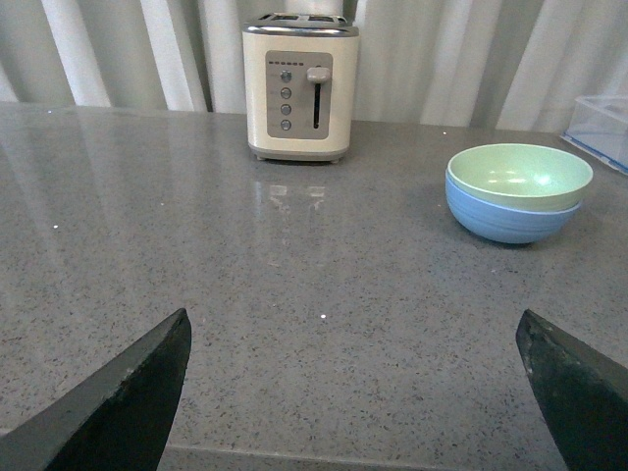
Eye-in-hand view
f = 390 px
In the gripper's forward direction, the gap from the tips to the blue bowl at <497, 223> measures 26 cm.
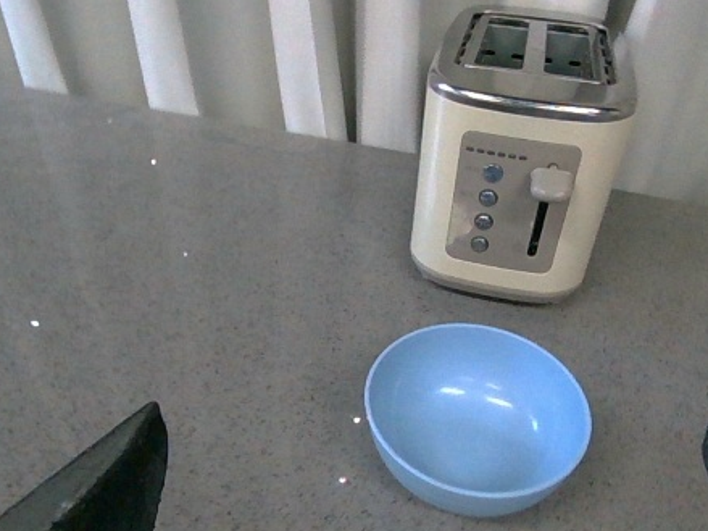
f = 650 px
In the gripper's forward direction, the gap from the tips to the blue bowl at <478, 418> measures 26 cm.
